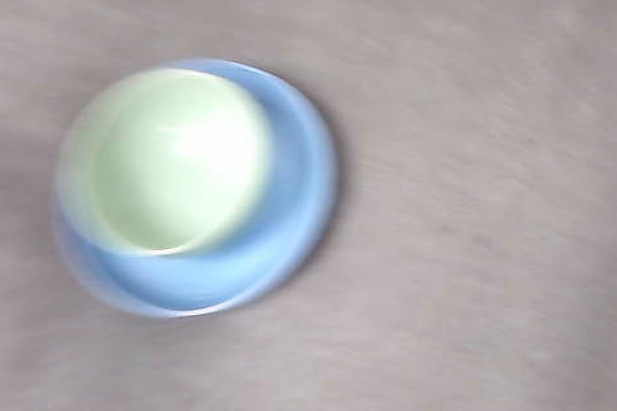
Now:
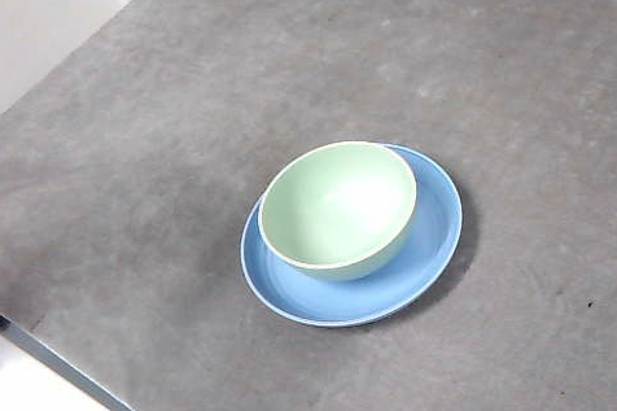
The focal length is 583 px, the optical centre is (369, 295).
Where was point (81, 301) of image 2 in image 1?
out of view
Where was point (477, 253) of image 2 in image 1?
[350, 192]
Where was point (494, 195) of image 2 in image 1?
[360, 113]
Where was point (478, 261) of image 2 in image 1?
[354, 203]
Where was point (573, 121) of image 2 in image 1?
[440, 1]
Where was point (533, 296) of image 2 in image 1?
[419, 238]
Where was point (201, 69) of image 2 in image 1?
out of view
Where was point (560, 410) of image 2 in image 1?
[461, 369]
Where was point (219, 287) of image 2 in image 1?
[54, 277]
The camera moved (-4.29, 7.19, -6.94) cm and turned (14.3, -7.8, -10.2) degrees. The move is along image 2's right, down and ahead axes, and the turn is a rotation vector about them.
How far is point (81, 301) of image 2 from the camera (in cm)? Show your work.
In image 1: out of view, so can't triangulate
Estimated depth ≈ 56.5 cm
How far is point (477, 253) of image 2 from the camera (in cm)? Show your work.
In image 1: (350, 192)
Lens distortion: small
With the camera's turn undone = (350, 192) rotated by (-14.3, 7.8, 10.2) degrees = (435, 343)
Parallax in y = 343 - 253 = 90 px
Pixels from centre = 343 - 295 = 48 px
Depth = (focal length · move down - pixels from centre · move ahead) / parallax = (583 · 7.19 - 48 · (-6.94)) / 90 = (4191.77 - (-333.12)) / 90 = 4524.89 / 90 = 50.3 cm
